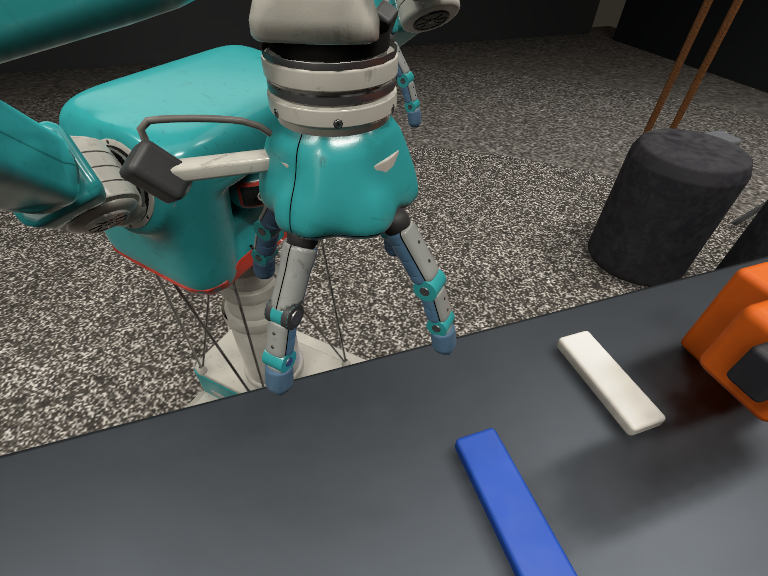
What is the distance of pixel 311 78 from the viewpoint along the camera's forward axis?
0.527ft

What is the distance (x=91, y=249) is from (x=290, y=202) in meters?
2.297

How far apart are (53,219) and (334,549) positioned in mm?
443

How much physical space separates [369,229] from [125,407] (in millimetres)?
1544

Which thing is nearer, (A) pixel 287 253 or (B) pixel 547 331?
(A) pixel 287 253

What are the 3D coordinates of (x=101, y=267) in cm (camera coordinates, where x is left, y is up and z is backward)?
(132.2, 9.6, -191.7)

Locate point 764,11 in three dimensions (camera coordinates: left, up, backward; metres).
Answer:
(-3.525, 2.562, -3.796)

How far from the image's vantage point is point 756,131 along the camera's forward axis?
3.219 metres

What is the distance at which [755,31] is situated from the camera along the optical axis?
3.892 meters

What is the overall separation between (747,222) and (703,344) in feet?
8.093

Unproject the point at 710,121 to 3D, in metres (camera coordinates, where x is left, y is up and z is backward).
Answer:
(-2.673, 1.363, -3.354)

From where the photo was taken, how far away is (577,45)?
16.739 feet

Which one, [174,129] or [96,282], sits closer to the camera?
[174,129]

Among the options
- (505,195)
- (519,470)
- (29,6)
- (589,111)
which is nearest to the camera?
(29,6)

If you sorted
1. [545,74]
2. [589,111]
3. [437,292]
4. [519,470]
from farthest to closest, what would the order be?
[545,74] > [589,111] > [519,470] > [437,292]

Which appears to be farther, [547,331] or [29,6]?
[547,331]

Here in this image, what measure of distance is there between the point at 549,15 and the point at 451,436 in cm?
639.6

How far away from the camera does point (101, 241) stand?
2061mm

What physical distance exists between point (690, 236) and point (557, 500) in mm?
1726

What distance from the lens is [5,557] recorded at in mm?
346

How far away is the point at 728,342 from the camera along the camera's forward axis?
1.129ft

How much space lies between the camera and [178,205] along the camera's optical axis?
1.865ft

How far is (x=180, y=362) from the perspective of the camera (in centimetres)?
153.3
